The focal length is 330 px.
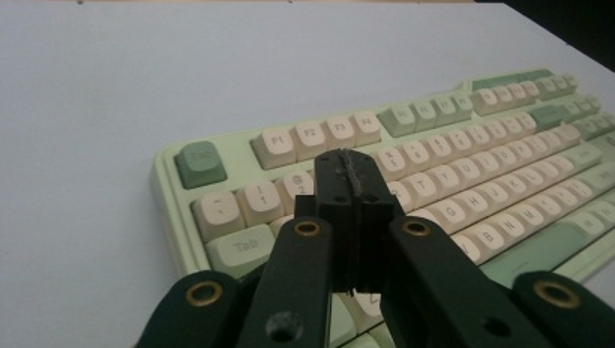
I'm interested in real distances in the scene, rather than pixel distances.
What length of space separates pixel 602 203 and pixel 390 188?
146mm

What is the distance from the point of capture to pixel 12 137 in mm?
176

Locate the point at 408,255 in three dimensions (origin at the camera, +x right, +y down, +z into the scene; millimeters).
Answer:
(20, 16, 64)

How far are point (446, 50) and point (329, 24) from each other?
5.42 inches

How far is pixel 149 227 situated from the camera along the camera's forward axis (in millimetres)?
161

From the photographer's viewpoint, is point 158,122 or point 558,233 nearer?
point 558,233

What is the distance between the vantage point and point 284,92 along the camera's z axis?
25.4 cm

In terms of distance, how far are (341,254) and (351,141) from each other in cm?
10.9

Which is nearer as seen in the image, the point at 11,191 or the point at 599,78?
the point at 11,191

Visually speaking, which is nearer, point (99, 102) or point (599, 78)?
point (99, 102)

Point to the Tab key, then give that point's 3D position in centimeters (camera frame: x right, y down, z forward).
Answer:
(240, 246), at (-2.6, 2.9, 12.8)

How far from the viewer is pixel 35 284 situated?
0.134 meters

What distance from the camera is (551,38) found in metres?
0.473

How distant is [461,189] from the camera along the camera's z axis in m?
0.185

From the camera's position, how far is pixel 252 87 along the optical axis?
0.249 metres

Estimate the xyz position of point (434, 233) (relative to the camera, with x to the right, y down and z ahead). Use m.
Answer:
(0.028, 0.013, 0.071)

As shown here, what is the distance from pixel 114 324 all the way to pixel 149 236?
0.041m

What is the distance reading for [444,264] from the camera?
6.1cm
